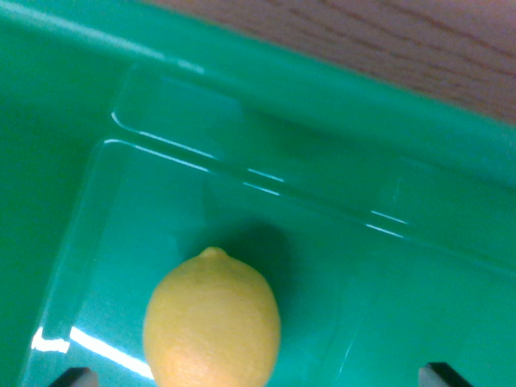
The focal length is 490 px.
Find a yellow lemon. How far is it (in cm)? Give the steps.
Position in the image: (212, 328)
Opposite edges: (146, 317), (279, 317)
Apparent span = 279 - 146 = 133 px
Physical span: about 5.1 cm
Depth = focal length * physical span / apparent span = 490 * 5.1 / 133 = 18.8 cm
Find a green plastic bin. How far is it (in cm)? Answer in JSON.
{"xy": [164, 136], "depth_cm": 21.8}
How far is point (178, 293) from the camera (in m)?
0.182
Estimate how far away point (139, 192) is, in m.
0.223
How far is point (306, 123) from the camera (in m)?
0.217
